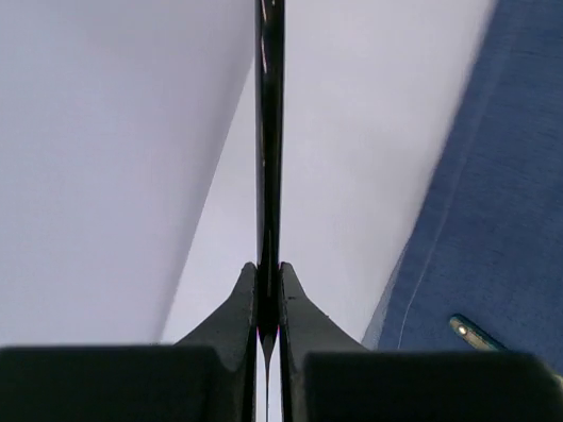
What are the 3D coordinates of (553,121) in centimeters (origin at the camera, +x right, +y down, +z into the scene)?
(16.4, -5.4, 25.2)

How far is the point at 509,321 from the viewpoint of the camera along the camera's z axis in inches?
11.06

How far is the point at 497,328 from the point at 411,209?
0.105 meters

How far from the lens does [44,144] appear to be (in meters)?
0.406

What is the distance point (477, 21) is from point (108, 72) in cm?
32.6

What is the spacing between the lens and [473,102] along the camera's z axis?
28.3cm

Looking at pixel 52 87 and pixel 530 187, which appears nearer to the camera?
pixel 530 187

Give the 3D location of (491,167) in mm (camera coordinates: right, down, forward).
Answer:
(140, -29, 280)

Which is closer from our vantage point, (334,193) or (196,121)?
(334,193)

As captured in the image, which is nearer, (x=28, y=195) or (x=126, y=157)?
(x=28, y=195)

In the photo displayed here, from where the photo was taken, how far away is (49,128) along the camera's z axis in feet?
1.314

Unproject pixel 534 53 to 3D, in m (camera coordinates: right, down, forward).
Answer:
(0.155, -0.096, 0.256)

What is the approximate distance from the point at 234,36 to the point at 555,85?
1.079ft

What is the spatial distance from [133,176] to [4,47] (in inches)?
7.37

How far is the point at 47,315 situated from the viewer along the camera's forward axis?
1.759 ft

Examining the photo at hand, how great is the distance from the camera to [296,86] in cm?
41.7

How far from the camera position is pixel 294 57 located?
417 mm

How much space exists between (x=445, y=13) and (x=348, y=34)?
0.088 meters

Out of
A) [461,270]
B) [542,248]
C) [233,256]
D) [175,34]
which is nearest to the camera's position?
[542,248]

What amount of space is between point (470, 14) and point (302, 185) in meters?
0.202

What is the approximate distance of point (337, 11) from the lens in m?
0.374

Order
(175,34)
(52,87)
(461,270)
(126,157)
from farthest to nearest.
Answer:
(126,157) > (175,34) > (52,87) > (461,270)

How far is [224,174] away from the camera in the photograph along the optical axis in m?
0.520
